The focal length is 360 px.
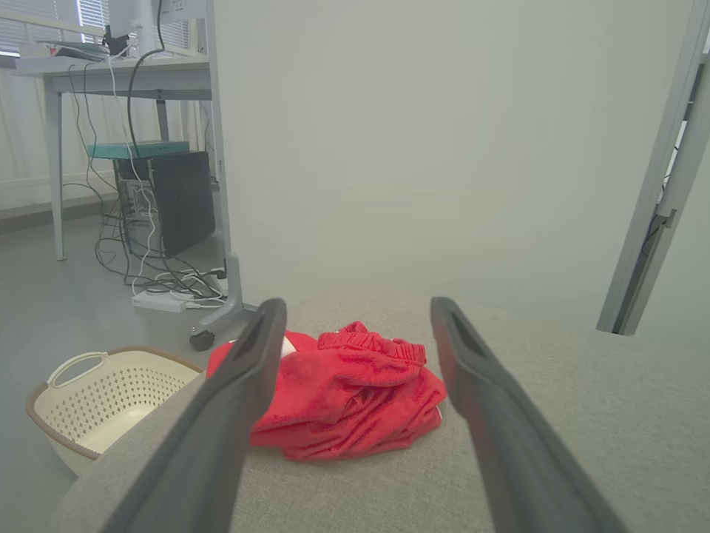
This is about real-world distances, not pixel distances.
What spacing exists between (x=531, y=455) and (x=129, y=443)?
0.351m

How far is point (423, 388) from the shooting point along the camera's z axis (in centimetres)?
28.9

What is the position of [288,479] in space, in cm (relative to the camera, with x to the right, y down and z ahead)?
(-4.8, 15.4, 25.4)

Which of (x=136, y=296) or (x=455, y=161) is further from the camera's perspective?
(x=136, y=296)

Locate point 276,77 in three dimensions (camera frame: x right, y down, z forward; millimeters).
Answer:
(-178, -430, 842)

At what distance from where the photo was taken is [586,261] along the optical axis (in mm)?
700

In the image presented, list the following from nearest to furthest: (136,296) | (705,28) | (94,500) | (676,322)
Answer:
1. (94,500)
2. (705,28)
3. (676,322)
4. (136,296)

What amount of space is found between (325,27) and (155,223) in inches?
40.14

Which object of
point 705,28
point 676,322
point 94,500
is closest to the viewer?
point 94,500

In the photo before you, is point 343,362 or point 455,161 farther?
point 455,161

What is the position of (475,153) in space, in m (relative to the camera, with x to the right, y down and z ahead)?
(0.241, -0.225, 0.726)

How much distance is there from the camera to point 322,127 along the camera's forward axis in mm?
834

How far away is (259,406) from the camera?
0.082 metres

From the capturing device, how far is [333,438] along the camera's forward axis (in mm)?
249

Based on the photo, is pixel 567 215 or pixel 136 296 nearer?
pixel 567 215

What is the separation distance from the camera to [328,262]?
0.933 meters

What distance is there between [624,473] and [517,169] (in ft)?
1.915

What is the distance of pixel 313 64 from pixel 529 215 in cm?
55.9

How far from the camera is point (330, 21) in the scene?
0.762 metres

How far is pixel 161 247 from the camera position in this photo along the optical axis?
1.448 metres

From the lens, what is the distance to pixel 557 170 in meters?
0.678

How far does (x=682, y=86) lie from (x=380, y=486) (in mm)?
776

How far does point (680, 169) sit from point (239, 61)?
3.061 ft
